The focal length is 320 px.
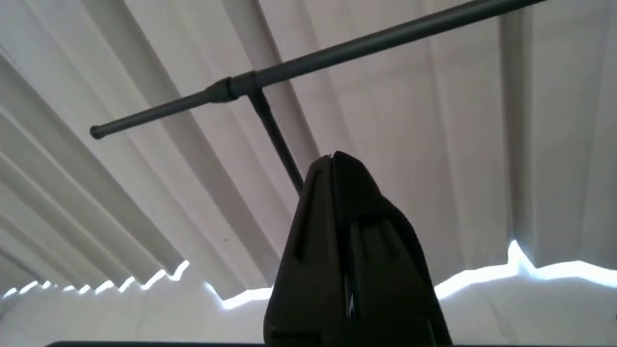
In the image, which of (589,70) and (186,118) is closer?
(589,70)

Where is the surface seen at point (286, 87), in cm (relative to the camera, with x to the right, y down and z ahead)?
(-5.5, -25.7, 90.1)

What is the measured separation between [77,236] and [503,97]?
2001 millimetres

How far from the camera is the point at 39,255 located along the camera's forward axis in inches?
71.99

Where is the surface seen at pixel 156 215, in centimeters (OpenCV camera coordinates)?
(-63.5, 16.6, 133.0)

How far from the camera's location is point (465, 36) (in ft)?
2.367

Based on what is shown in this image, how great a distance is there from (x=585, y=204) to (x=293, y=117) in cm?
93.7

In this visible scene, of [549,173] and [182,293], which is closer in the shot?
[549,173]

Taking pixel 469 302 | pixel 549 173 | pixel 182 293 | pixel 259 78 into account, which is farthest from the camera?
pixel 182 293

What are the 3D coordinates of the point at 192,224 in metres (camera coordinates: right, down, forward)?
(-0.482, 0.203, 1.329)

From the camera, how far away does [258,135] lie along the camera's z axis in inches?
40.07

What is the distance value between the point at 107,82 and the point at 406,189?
0.997m

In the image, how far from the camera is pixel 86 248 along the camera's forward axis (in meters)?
1.713

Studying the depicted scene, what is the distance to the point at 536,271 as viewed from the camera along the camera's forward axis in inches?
45.34

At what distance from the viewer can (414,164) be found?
0.968 meters

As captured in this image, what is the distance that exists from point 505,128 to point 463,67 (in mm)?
230

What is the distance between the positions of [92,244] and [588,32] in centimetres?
215.9

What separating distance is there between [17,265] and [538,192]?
2810mm

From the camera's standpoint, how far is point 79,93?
1003 mm

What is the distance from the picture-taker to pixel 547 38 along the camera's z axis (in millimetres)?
695

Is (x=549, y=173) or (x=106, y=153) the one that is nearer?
(x=549, y=173)

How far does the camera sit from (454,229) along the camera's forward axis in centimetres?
111.1

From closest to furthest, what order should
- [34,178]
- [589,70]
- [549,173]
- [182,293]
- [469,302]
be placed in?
[589,70] → [549,173] → [469,302] → [34,178] → [182,293]
